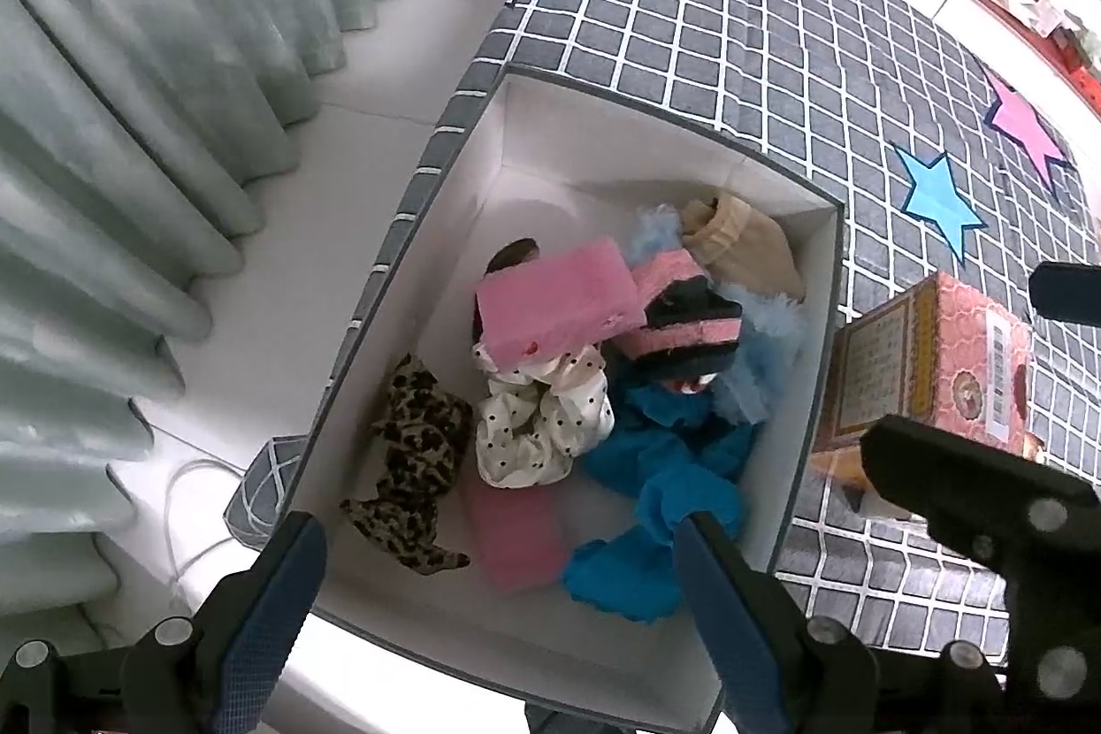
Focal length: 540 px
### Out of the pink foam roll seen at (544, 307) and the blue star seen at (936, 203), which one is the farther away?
The blue star is farther.

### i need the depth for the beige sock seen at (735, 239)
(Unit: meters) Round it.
It's 0.27 meters away.

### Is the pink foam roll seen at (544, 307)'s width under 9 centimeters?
yes

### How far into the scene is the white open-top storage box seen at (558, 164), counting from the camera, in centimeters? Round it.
About 32 centimeters.

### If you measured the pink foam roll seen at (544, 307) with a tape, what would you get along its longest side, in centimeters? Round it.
I'd say 7 centimeters.

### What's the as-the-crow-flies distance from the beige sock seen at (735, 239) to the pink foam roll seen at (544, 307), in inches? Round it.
My estimate is 5 inches.

